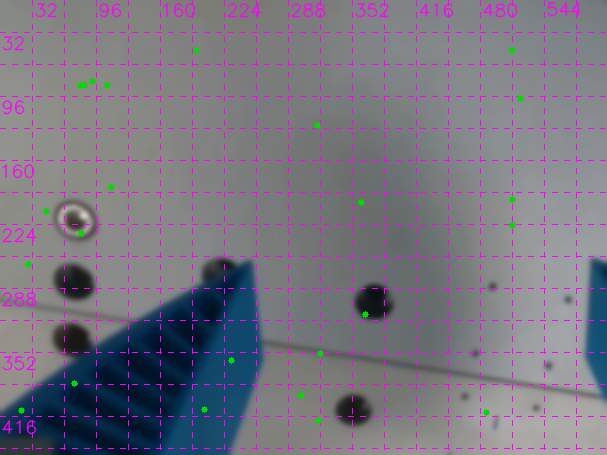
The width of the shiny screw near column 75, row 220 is 18 mm.
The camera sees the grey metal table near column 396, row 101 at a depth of 347 mm.
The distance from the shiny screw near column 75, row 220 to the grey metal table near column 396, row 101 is 151 mm.
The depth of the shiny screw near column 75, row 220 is 370 mm.
